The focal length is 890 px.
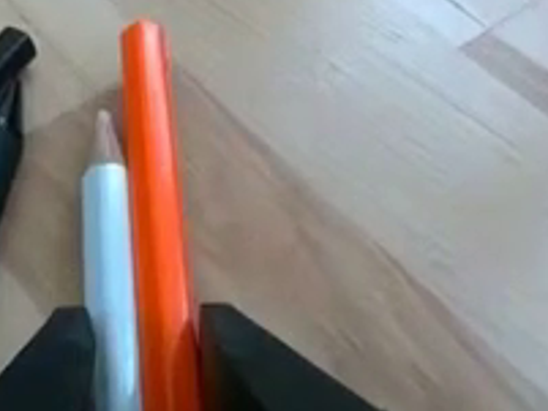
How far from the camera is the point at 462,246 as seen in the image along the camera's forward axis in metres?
0.120

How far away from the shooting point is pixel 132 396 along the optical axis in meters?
0.091

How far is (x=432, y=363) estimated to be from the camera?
0.109m

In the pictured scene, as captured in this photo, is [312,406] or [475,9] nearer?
[312,406]

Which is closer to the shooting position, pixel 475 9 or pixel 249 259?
pixel 249 259

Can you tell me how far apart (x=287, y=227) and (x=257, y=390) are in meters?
0.035

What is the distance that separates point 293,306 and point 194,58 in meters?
0.041

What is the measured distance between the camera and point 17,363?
85mm

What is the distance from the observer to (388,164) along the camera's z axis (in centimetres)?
12.4

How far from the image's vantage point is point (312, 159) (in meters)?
0.122

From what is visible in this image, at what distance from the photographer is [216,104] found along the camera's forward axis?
0.406 feet

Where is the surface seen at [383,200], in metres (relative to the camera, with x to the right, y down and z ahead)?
(0.013, -0.001, 0.121)

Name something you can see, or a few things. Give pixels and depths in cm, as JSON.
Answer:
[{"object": "white stick", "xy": [115, 287], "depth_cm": 9.8}, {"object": "orange pencil", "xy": [154, 243], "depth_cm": 10.1}]

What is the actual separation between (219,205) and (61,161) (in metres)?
0.021

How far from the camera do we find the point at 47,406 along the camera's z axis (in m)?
0.075

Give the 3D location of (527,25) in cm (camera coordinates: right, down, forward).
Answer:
(3.7, -2.8, 14.8)

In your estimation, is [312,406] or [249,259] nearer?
[312,406]

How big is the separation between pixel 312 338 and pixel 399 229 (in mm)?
21
